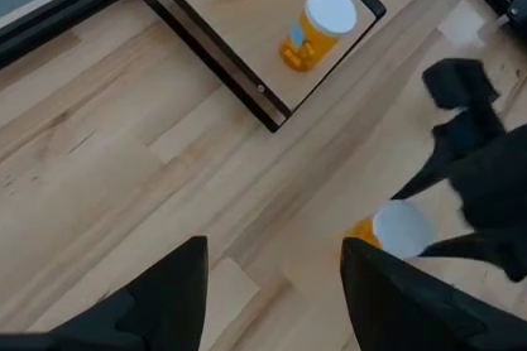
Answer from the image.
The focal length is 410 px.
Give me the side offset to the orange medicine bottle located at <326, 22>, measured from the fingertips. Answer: The side offset from the fingertips to the orange medicine bottle located at <326, 22> works out to 5.5 centimeters to the right.
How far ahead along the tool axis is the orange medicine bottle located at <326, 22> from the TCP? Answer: Depth-wise, along the approach, the orange medicine bottle located at <326, 22> lies in front of the fingers by 25.5 centimeters.
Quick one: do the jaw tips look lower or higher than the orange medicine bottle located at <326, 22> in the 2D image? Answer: In the 2D image, the jaw tips appear lower than the orange medicine bottle located at <326, 22>.
